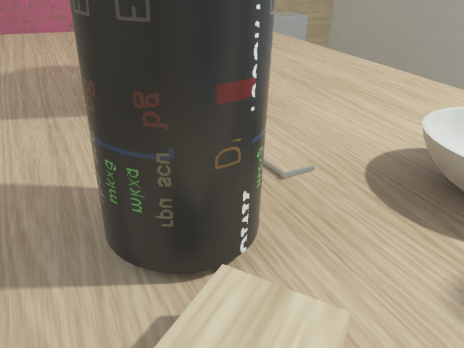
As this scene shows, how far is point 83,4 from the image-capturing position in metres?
0.133

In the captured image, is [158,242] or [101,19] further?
[158,242]

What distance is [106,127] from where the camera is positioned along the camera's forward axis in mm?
151

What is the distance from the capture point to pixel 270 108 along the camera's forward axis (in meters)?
0.388

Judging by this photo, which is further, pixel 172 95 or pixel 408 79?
pixel 408 79

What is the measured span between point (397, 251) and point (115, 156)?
5.69 inches

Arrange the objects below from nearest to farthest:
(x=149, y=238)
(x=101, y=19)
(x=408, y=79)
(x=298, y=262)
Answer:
(x=101, y=19)
(x=149, y=238)
(x=298, y=262)
(x=408, y=79)

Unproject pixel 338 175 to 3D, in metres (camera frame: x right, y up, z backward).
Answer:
(0.072, -0.001, -0.271)

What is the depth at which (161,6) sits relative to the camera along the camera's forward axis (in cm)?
12.4

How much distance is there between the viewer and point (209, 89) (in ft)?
0.457

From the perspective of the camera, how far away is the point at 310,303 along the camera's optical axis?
13.6 cm

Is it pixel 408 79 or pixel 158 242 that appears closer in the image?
pixel 158 242

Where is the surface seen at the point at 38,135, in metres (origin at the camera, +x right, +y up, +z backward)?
(-0.153, 0.031, -0.316)

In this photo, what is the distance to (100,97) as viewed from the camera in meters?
0.146

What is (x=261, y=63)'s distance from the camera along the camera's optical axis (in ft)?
0.497

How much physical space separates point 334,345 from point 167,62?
103 millimetres

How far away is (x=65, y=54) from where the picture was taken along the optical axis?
1.852ft

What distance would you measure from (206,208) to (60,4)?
27.01 inches

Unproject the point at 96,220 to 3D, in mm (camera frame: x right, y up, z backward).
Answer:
(-74, -25, -218)

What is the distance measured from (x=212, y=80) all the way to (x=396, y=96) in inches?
13.86

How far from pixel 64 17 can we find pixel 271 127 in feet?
1.807

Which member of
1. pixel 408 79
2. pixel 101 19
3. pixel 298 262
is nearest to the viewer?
pixel 101 19

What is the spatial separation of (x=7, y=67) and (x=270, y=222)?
0.433 metres
